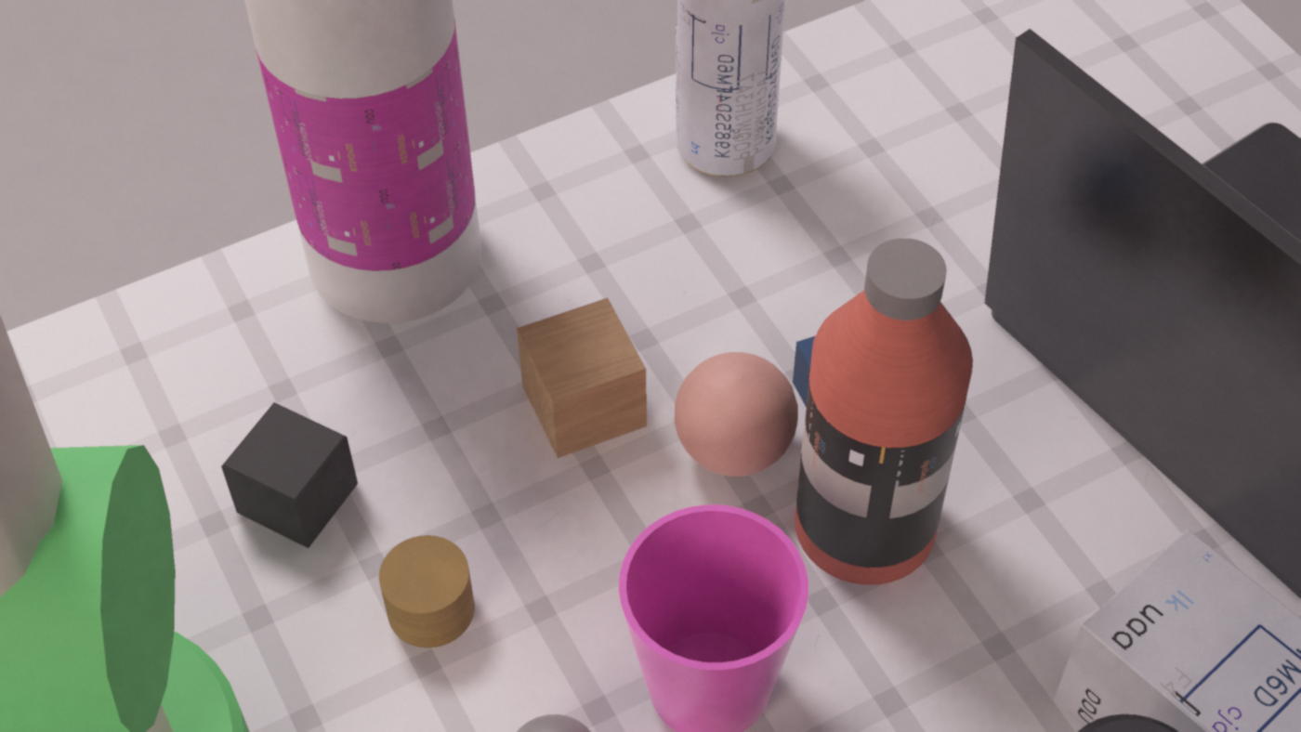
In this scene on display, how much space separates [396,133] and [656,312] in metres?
0.172

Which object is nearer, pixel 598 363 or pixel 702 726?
pixel 702 726

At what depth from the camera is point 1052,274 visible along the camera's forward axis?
2.776ft

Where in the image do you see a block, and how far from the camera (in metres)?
(583,377), 0.846 metres

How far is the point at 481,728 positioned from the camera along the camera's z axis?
2.597ft

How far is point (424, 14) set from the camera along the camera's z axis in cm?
78.5

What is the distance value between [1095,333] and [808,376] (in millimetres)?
132

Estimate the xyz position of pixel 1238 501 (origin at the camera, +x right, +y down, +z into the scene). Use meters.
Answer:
(0.258, 0.059, 0.822)

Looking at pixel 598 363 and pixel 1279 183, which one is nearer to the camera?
pixel 598 363

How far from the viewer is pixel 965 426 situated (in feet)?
2.900

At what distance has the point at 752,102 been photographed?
0.936 meters

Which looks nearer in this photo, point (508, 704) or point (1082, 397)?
point (508, 704)

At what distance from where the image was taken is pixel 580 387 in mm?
842

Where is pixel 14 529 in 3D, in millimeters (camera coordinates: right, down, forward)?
(-198, 51, 583)

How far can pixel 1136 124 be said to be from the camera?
0.731 m

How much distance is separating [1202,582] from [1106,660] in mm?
52

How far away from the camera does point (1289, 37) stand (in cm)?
235.8

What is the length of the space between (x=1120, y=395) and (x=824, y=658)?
18.5 centimetres

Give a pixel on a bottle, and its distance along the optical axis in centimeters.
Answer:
(882, 420), 73.2 centimeters
